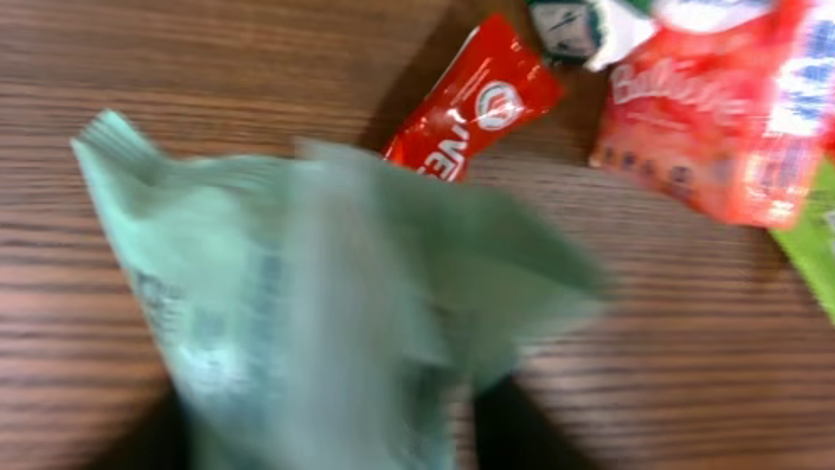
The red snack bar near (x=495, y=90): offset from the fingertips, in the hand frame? Right 4.2 cm / up 2.4 cm / forward 7.6 cm.
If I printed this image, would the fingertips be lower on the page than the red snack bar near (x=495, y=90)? Yes.
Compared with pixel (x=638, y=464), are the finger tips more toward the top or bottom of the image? Top.
